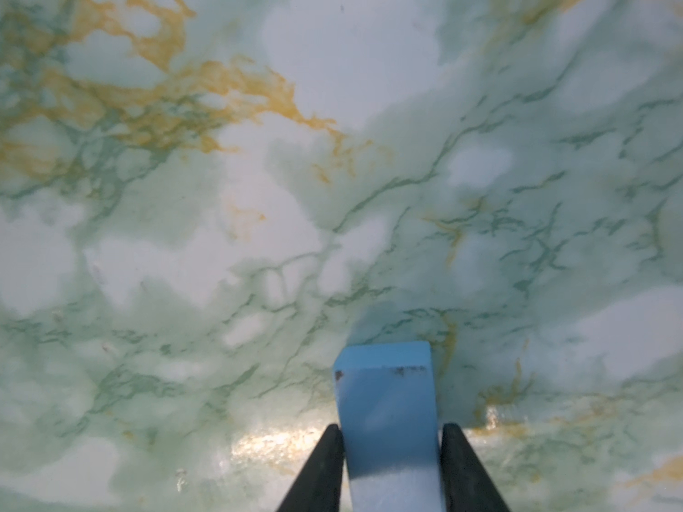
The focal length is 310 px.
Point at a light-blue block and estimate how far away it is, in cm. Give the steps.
Pixel: (383, 376)
Opposite edges: (345, 451), (438, 442)
Size in the image = sqrt((438 - 345)**2 + (451 - 442)**2) = 93 px
Actual size ~ 2.6 cm
Depth = focal length * actual size / size in the image = 310 * 2.6 / 93 = 8.7 cm
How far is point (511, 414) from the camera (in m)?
0.100
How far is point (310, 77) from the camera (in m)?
0.089
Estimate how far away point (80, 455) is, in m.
0.122
